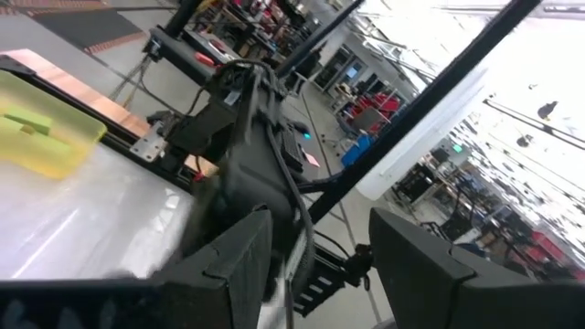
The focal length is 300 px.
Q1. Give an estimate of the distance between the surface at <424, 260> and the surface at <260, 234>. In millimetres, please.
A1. about 42 mm

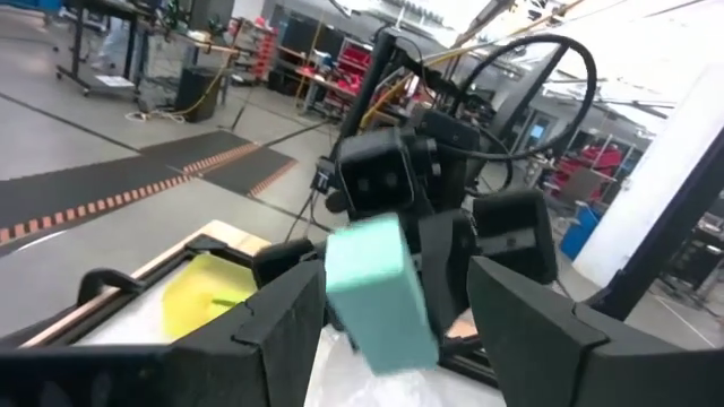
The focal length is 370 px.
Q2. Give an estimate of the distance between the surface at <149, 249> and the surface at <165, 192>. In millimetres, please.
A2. about 671 mm

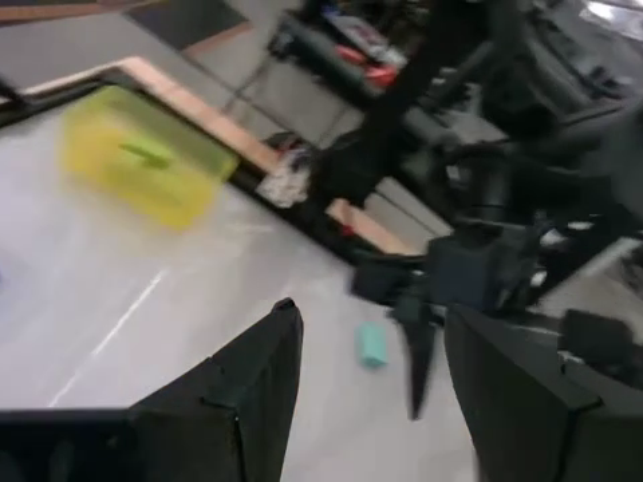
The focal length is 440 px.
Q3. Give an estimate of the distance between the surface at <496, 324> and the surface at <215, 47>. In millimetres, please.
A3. about 3254 mm

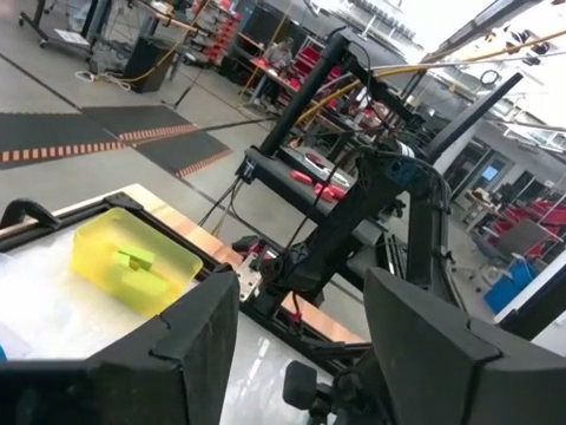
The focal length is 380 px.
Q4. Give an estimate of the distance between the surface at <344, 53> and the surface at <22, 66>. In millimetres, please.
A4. about 3114 mm

